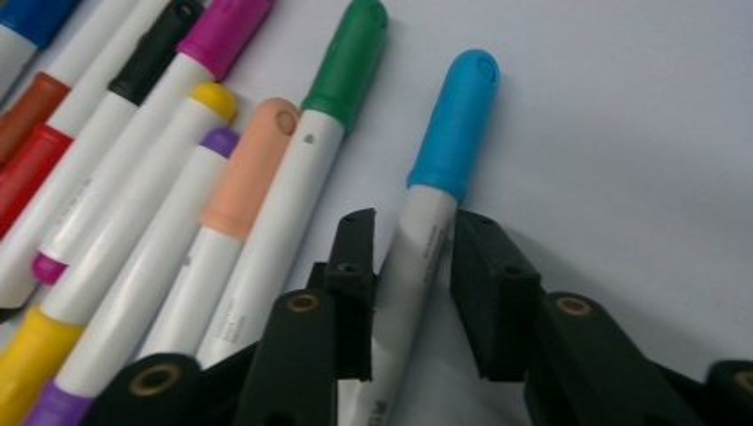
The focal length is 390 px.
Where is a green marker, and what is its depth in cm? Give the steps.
Pixel: (331, 105)
Opposite edges: (275, 177), (318, 195)
Size in the image = sqrt((318 - 275)^2 + (195 - 177)^2) = 47 px
Real size: about 1.4 cm
Depth = focal length * real size / size in the image = 390 * 1.4 / 47 = 11.6 cm
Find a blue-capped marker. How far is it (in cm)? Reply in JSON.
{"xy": [443, 167], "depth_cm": 11.0}
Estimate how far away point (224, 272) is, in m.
0.117
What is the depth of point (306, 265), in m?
0.122
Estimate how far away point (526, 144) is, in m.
0.119
